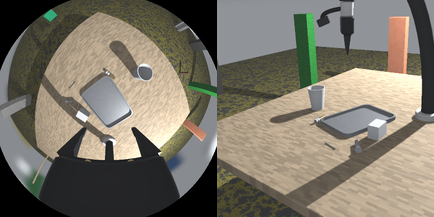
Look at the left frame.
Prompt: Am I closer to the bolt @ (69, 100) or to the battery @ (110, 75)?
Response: the battery

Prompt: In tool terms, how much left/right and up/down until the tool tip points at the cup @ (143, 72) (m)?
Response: right: 0.162 m and up: 0.124 m

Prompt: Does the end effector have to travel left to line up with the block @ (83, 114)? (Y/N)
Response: Y

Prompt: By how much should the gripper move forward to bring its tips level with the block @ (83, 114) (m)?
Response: approximately 0.205 m

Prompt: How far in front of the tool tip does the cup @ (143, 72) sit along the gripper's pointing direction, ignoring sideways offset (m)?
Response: approximately 0.231 m

